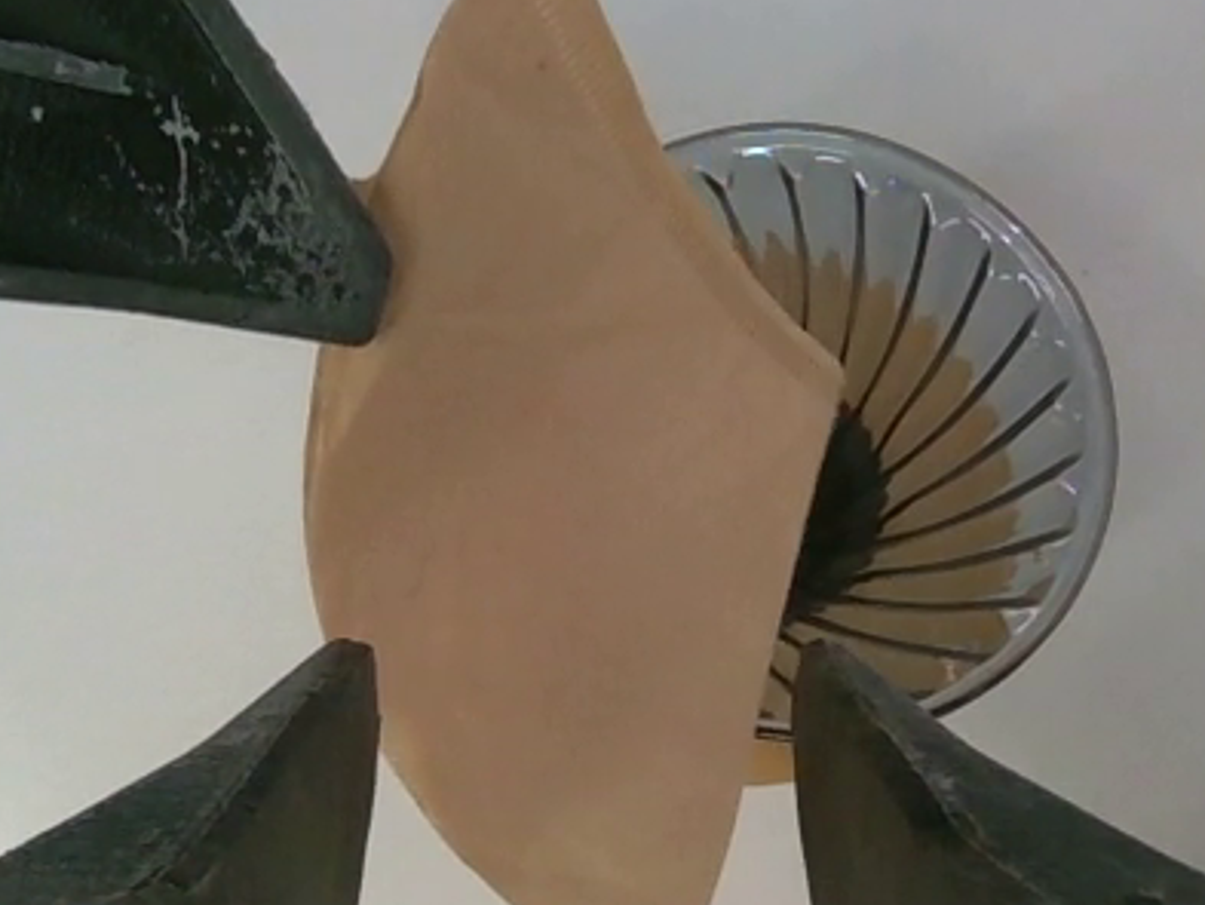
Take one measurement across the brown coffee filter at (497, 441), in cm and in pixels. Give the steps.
Real size ≈ 6.1 cm
Opposite edges: (313, 397), (805, 516)
Apparent size = √((805 - 313)² + (516 - 397)²) = 506 px
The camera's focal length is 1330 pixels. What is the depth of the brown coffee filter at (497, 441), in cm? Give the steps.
Depth = focal length × real size / apparent size = 1330 × 6.1 / 506 = 16.0 cm
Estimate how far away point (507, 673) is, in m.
0.17
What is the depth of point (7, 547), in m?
0.37
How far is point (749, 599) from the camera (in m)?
0.17
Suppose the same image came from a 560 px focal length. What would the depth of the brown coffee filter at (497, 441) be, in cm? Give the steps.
Depth = focal length × real size / apparent size = 560 × 6.1 / 506 = 6.8 cm
